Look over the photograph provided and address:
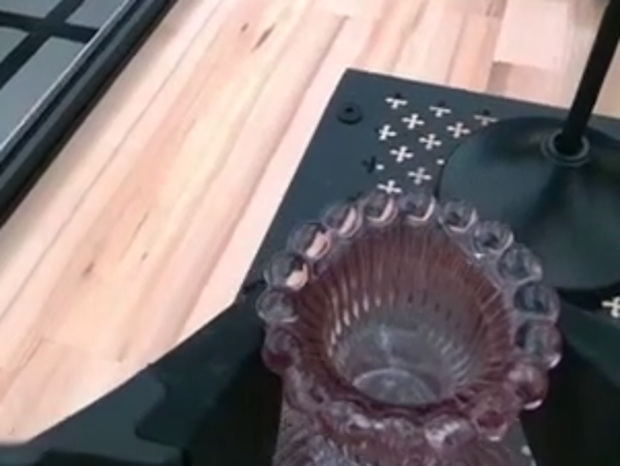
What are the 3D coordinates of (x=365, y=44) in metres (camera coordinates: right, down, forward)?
(0.041, -0.136, 0.475)

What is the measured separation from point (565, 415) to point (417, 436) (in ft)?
0.063

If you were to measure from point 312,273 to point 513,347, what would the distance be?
28mm

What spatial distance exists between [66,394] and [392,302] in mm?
273

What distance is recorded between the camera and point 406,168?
0.220 m

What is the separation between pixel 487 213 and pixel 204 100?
0.297 meters

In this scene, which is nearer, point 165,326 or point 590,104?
point 590,104

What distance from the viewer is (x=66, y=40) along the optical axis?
192.0 cm

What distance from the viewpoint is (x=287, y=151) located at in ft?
1.361

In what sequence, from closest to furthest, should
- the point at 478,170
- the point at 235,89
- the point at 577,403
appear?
the point at 577,403 < the point at 478,170 < the point at 235,89

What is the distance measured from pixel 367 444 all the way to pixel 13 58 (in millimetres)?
2044

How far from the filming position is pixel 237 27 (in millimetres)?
494

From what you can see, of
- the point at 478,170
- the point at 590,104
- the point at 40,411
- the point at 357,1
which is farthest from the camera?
the point at 357,1

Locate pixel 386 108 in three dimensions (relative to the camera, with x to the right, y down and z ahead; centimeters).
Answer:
(2.8, -4.5, 24.0)

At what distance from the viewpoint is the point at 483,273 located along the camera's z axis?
0.088 metres

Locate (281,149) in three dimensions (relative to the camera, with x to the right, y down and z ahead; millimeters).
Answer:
(-18, -52, 417)

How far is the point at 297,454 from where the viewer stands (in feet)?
0.341

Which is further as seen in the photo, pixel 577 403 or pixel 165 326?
pixel 165 326

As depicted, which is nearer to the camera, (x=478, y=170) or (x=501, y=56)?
(x=478, y=170)

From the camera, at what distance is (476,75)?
1.472 feet

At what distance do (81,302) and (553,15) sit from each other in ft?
1.254

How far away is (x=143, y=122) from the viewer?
43.9 centimetres

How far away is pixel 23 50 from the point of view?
6.214ft
